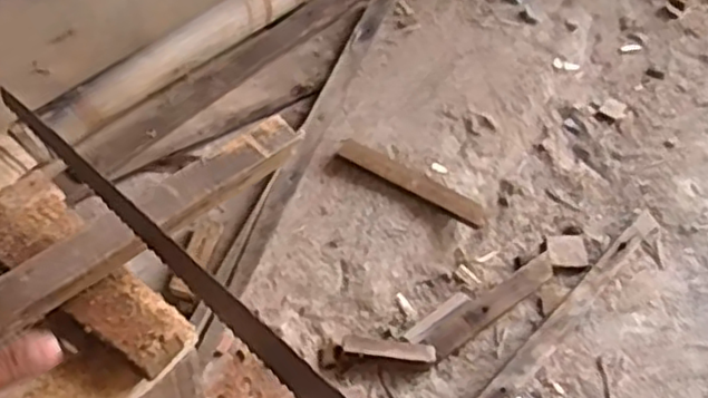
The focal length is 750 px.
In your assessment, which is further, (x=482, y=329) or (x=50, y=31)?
(x=50, y=31)

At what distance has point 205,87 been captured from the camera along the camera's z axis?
40.90 inches

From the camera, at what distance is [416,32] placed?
117.2cm

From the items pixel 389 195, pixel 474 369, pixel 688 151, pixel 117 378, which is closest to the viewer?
pixel 117 378

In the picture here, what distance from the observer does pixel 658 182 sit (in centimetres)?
108.7

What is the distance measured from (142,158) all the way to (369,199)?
1.017 feet

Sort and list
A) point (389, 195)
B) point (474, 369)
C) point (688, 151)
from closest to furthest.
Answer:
point (474, 369) → point (389, 195) → point (688, 151)

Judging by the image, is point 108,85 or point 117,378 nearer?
point 117,378

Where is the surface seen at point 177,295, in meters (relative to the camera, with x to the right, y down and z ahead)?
(-0.209, 0.115, 0.879)

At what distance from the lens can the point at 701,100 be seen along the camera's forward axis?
1171 mm

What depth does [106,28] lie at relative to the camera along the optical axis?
1.14 meters

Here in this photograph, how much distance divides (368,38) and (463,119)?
0.19 metres

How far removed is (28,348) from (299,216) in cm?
61.0

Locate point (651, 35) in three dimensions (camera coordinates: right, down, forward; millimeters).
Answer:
(471, -260, 1249)

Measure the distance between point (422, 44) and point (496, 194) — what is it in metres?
0.27

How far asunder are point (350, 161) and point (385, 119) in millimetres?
105

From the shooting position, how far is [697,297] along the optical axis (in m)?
0.99

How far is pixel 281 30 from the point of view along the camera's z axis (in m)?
1.10

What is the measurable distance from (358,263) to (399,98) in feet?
0.92

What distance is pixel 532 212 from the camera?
104.2 cm

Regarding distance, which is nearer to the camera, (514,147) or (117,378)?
(117,378)

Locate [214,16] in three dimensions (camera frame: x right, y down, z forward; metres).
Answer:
(-0.201, -0.263, 1.080)

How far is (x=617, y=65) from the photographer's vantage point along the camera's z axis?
1210 millimetres
